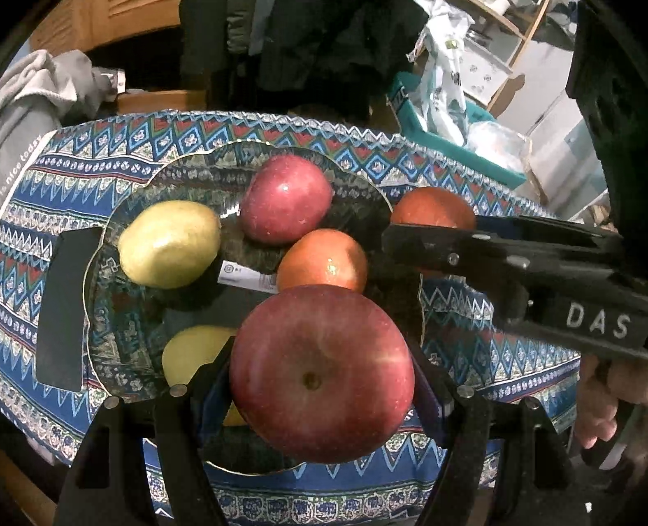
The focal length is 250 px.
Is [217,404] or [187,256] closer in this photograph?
[217,404]

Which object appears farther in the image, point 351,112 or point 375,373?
point 351,112

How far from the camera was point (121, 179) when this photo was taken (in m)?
0.196

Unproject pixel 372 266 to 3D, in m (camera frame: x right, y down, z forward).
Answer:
(0.037, 0.002, 0.192)

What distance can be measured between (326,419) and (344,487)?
0.131m

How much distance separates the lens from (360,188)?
19.7 centimetres

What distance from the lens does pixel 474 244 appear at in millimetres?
77

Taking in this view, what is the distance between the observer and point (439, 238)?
0.091 m

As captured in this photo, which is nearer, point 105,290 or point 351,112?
point 105,290

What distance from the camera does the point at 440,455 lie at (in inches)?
5.54

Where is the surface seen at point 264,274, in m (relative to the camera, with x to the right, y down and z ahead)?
(-0.048, 0.010, 0.201)

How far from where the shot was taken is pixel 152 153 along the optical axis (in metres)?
0.214

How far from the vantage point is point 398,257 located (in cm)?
10.7

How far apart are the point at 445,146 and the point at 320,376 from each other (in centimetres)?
46.7

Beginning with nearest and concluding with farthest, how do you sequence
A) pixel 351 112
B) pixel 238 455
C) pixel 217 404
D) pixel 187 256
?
1. pixel 217 404
2. pixel 238 455
3. pixel 187 256
4. pixel 351 112

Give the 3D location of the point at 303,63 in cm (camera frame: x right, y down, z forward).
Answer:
(-3.6, -36.5, 35.4)

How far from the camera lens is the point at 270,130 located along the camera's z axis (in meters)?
0.254

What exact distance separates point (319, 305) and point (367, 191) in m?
0.137

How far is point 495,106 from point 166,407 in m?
1.947

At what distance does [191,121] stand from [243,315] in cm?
23.0

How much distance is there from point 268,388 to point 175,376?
0.244 ft

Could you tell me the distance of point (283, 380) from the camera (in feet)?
0.231

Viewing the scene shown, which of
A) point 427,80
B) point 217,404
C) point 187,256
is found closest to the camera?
point 217,404
